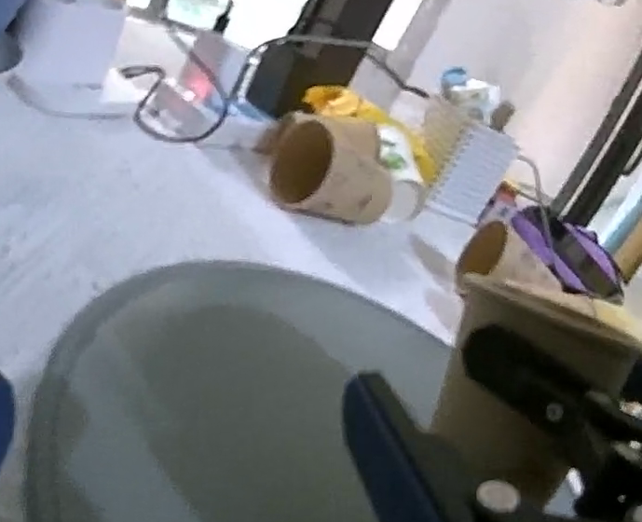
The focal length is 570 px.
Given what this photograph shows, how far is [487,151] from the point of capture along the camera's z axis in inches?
24.98

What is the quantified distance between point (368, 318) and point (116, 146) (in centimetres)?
20.5

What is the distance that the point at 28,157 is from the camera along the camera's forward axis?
0.967 feet

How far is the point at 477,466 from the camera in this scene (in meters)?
0.179

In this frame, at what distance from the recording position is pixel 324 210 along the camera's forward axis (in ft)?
1.448

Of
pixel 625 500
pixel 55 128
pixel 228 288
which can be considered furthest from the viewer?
pixel 55 128

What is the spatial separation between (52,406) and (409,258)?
1.189 feet

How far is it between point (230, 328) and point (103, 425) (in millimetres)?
98

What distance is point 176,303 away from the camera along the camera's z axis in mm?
263

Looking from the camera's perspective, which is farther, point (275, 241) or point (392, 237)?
point (392, 237)

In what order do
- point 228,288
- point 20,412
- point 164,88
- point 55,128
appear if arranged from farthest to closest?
point 164,88 → point 55,128 → point 228,288 → point 20,412

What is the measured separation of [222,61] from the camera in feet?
1.473

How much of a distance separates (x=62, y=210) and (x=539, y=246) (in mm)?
551

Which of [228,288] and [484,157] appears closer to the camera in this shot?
[228,288]

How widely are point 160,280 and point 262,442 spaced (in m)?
0.098

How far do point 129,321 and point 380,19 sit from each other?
0.539 meters

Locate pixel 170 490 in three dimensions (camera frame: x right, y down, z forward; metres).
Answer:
(-0.047, 0.079, 0.179)

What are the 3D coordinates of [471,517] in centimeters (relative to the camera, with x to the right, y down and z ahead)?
(2.5, 3.9, 8.1)

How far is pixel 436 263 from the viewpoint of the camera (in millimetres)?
520

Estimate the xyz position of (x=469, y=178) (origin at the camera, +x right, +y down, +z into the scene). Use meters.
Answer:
(0.175, -0.092, 0.648)

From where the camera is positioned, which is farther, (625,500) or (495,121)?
(495,121)

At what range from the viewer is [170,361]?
0.230m

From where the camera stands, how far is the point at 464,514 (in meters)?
0.082
